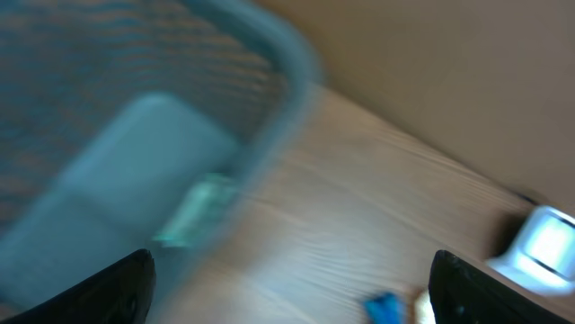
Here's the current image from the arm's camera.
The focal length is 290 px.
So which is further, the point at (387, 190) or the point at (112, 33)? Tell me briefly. The point at (387, 190) is the farther one.
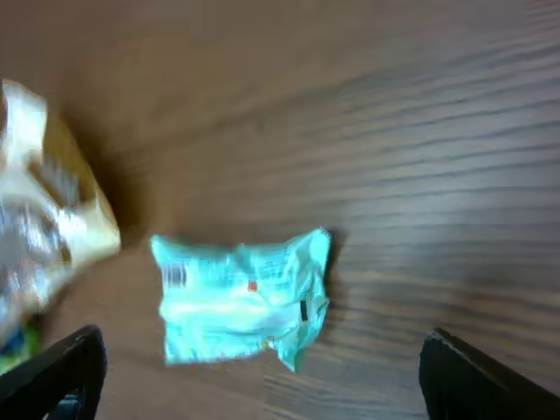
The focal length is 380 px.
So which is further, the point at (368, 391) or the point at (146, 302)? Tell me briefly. The point at (146, 302) is the farther one.
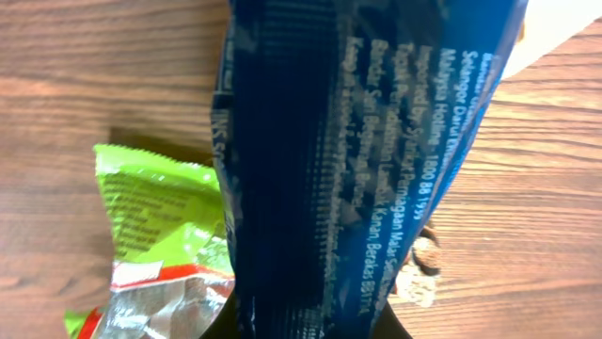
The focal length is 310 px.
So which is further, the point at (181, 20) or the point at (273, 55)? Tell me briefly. The point at (181, 20) is the farther one.
